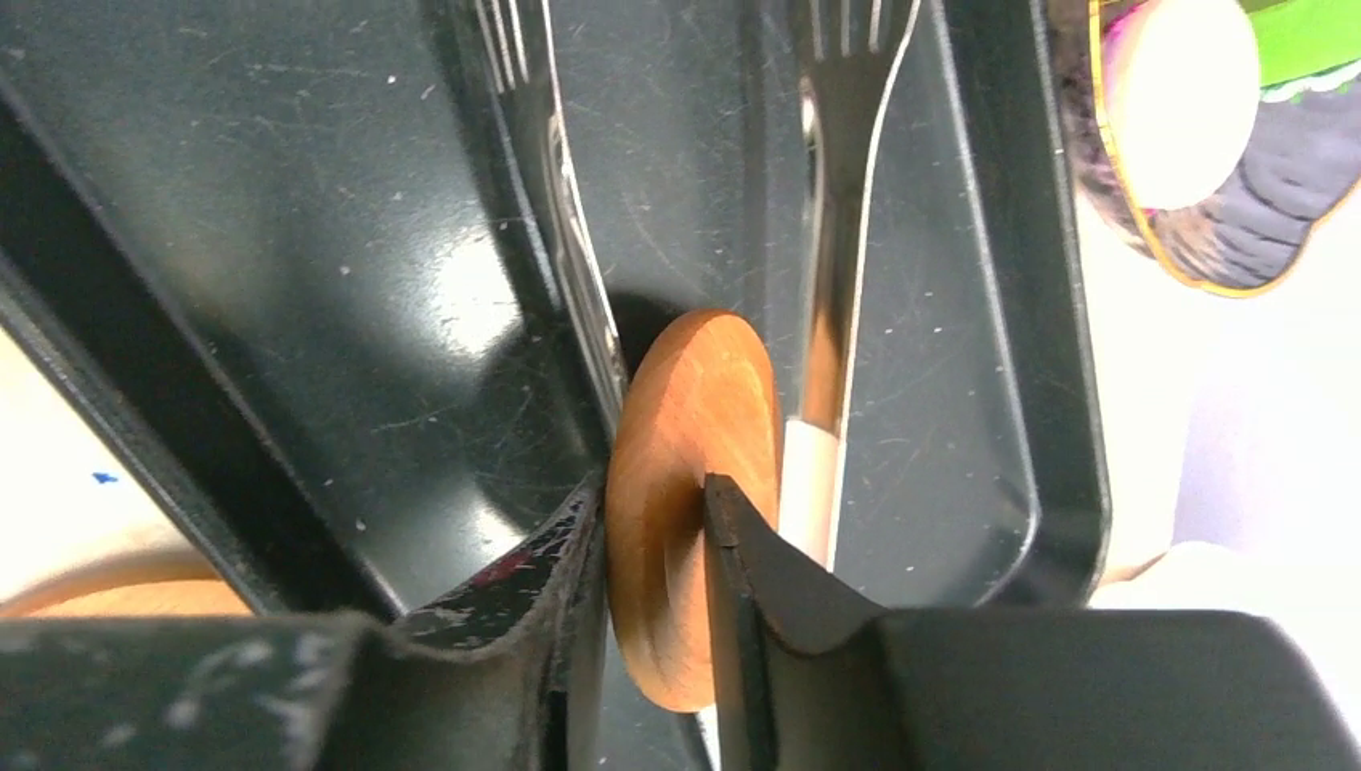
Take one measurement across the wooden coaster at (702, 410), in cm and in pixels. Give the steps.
Actual size ≈ 8.1 cm
Edges: (691, 314), (691, 710)
Size in pixels = 710 − 314 = 396 px
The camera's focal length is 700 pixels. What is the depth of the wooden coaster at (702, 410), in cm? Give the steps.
Distance from the camera = focal length × actual size ÷ size in pixels = 700 × 8.1 ÷ 396 = 14.3 cm
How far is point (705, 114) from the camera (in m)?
0.173
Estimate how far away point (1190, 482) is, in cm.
35.3
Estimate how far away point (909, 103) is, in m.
0.206
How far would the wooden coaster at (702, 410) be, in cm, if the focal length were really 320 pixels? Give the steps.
Distance from the camera = focal length × actual size ÷ size in pixels = 320 × 8.1 ÷ 396 = 6.5 cm
